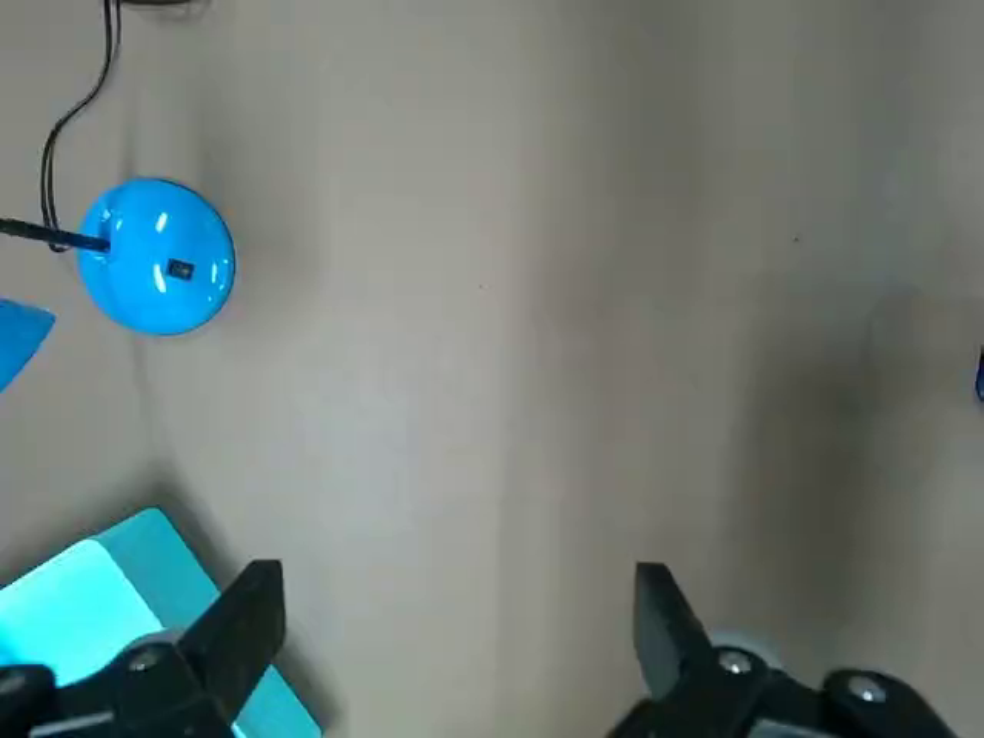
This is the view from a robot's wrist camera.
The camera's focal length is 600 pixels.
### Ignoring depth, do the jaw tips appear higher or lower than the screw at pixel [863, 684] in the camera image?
higher

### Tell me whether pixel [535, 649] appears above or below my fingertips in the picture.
below

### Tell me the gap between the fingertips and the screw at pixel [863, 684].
9.2 cm

